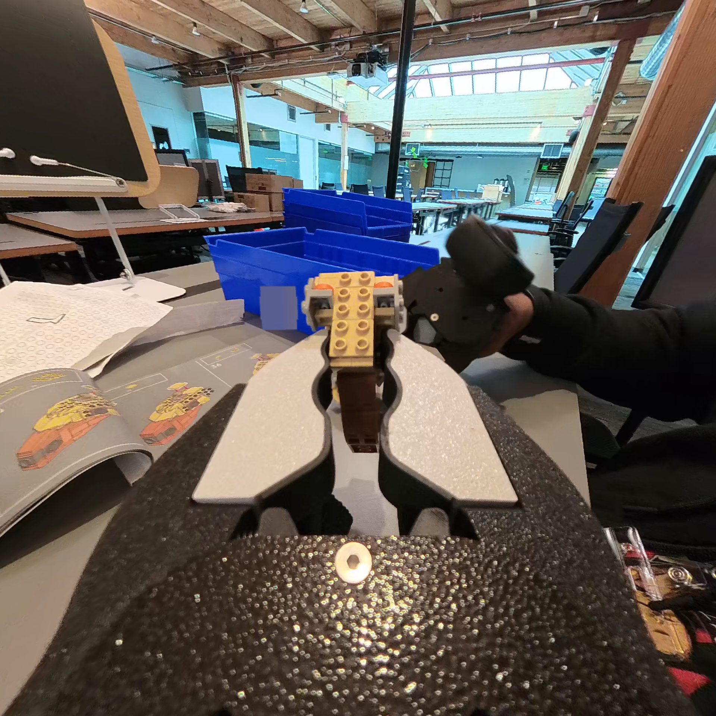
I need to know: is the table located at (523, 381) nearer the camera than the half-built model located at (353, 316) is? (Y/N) N
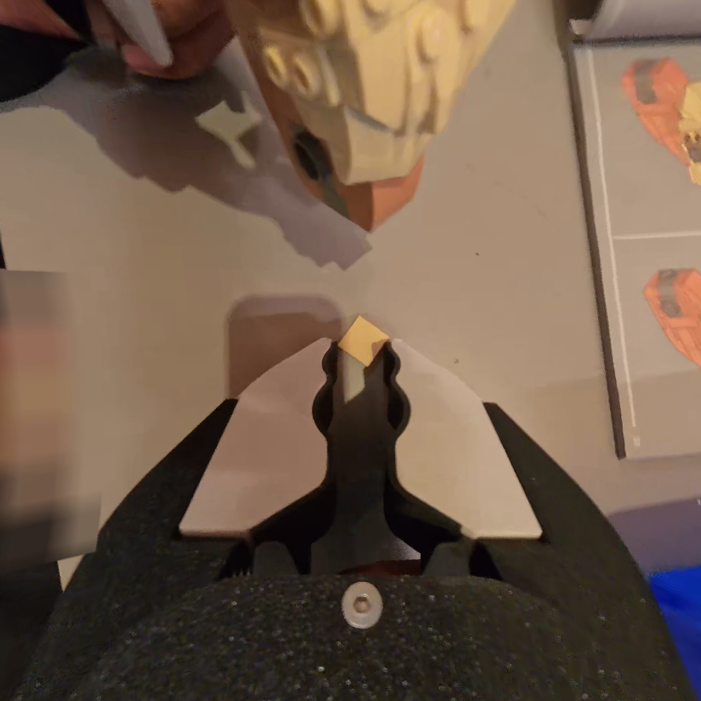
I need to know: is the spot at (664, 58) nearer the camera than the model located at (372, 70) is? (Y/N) N
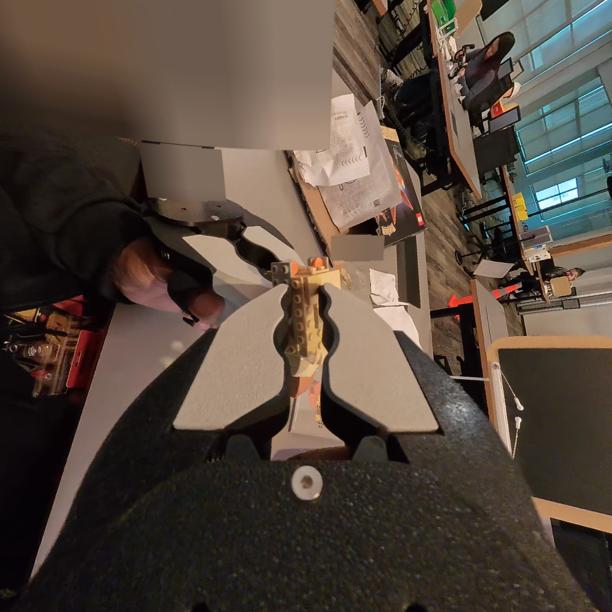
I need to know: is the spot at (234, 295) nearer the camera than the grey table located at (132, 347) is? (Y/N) Y
